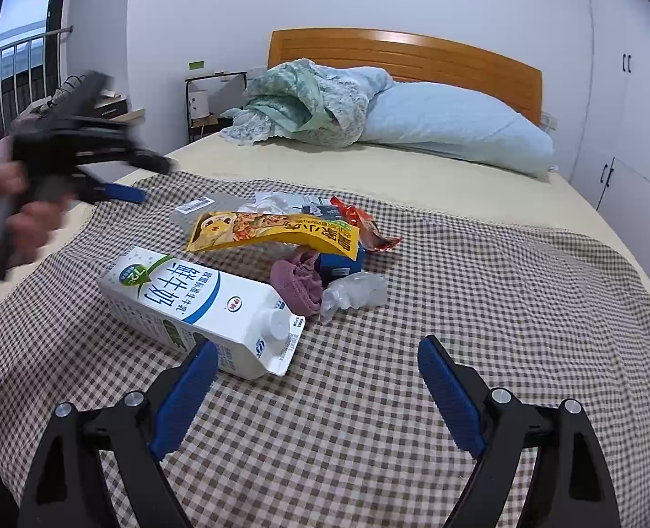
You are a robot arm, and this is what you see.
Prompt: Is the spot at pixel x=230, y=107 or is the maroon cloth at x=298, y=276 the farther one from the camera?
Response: The spot at pixel x=230, y=107

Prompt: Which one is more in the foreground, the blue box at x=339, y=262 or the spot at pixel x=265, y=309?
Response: The spot at pixel x=265, y=309

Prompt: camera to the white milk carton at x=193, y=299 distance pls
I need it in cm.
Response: 23.7 cm

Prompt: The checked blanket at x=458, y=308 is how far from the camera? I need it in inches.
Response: 13.8 in

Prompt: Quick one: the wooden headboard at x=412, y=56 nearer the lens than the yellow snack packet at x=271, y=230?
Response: No

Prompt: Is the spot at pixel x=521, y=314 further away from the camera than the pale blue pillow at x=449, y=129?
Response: No

